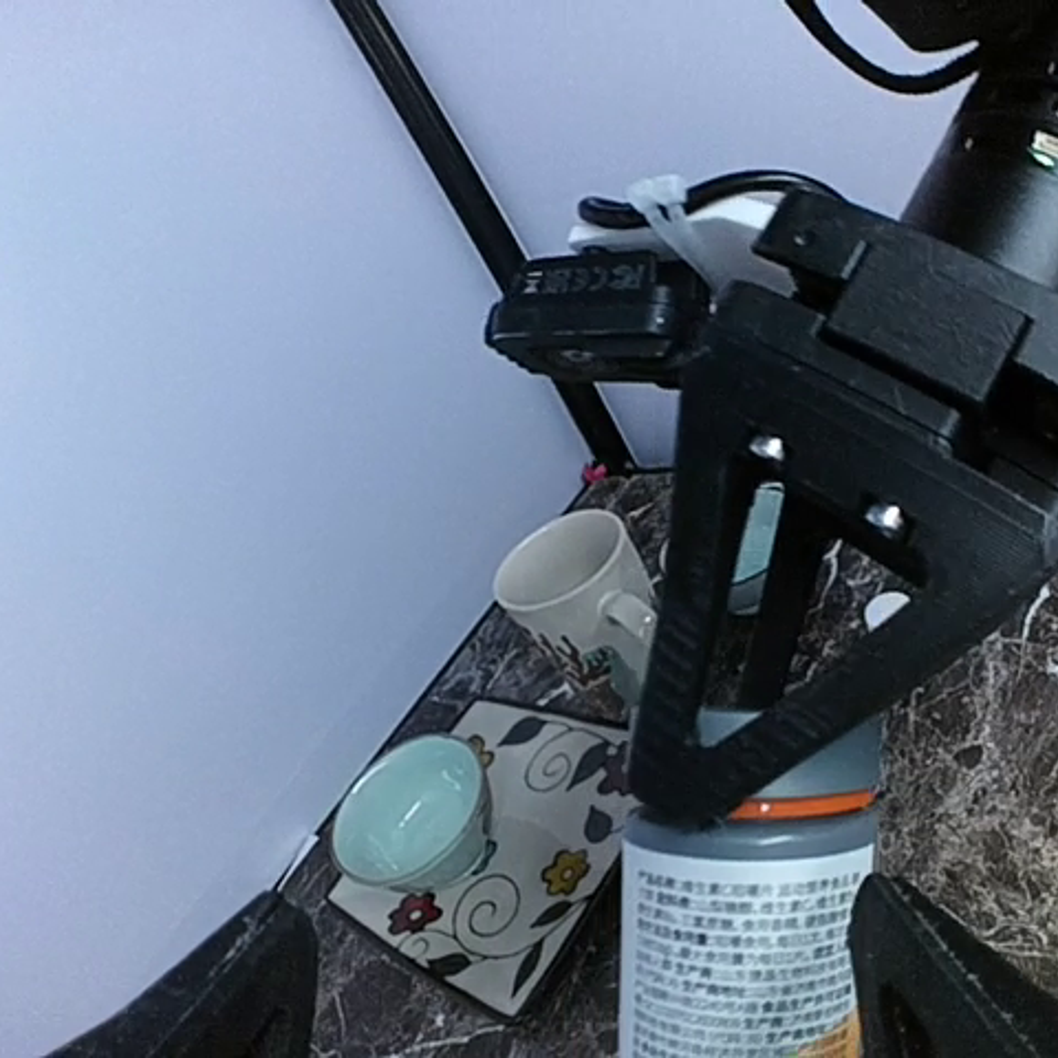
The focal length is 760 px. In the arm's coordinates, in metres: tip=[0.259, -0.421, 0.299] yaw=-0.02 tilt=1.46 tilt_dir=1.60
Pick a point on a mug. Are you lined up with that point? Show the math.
Mug: pixel (594, 622)
Spot straight below the gripper: (697, 1031)
Error right in the picture ≈ -0.071 m
Error up in the picture ≈ 0.305 m
Picture right, in the arm's axes = (cos(yaw), sin(yaw)) = (cos(-0.02), sin(-0.02)) = (1.000, -0.020)
Picture up, in the arm's axes = (-sin(yaw), cos(yaw)) = (0.020, 1.000)
Move = error right × picture right + error up × picture up = -0.071 × (1.000, -0.020) + 0.305 × (0.020, 1.000) = (-0.065, 0.306) m
Goal = tip + move = (0.259, -0.421) + (-0.065, 0.306) = (0.194, -0.115) m
Distance to move = √((-0.065)² + 0.306²) = 0.313 m
Lined up (within 0.02 m)? 0.313 ≥ 0.02, so no
